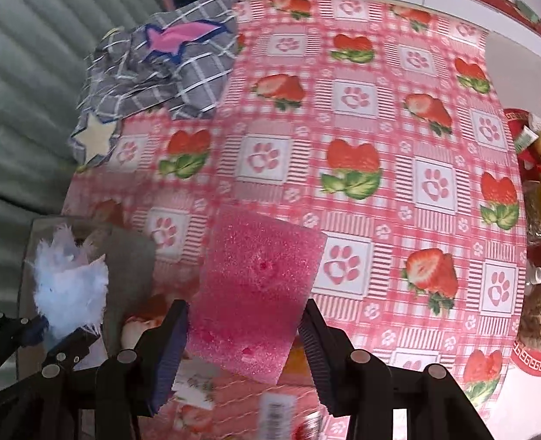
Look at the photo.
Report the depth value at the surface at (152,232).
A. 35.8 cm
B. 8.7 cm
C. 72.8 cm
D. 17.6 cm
A. 35.8 cm
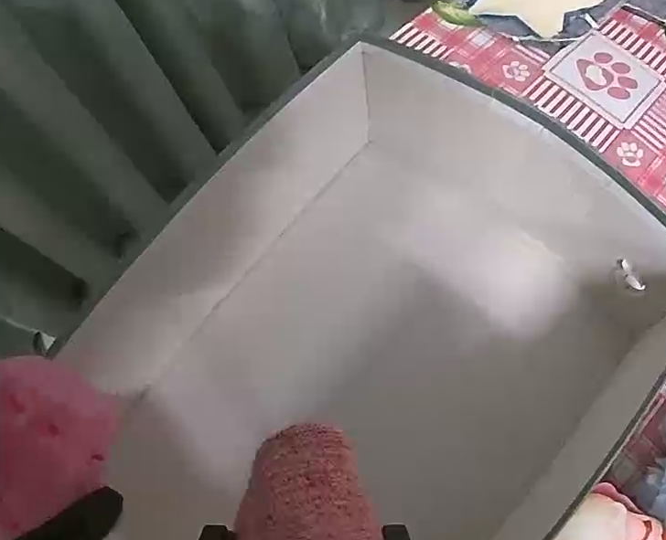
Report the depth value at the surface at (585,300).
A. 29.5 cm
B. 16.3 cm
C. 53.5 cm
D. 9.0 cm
A. 29.5 cm
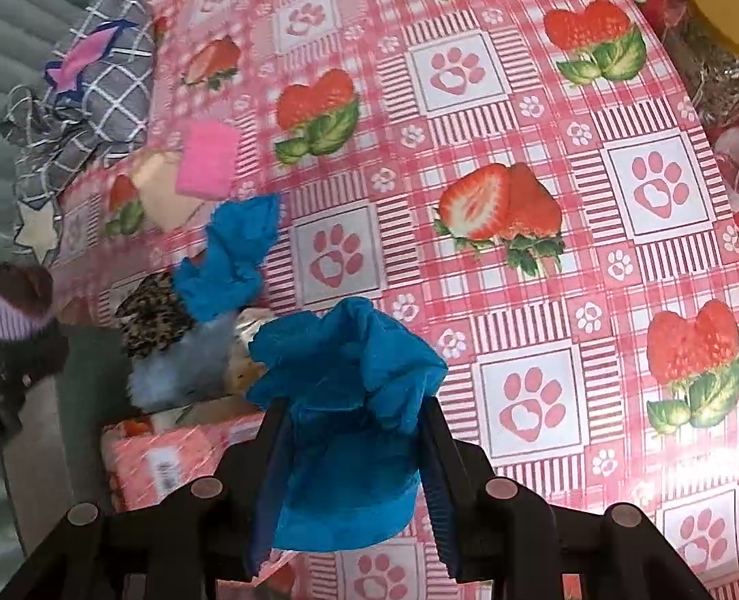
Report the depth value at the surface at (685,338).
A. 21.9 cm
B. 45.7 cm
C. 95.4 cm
A. 21.9 cm
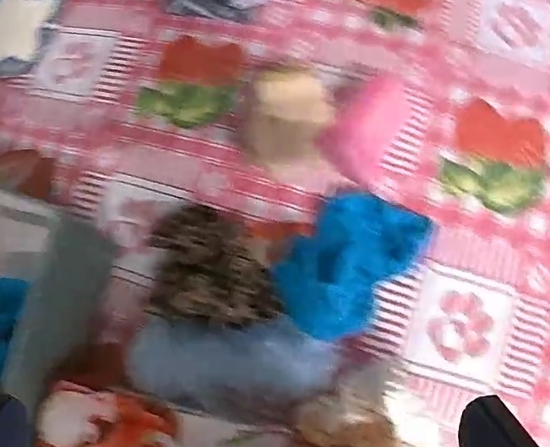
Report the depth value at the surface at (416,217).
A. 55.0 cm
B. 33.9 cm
B. 33.9 cm
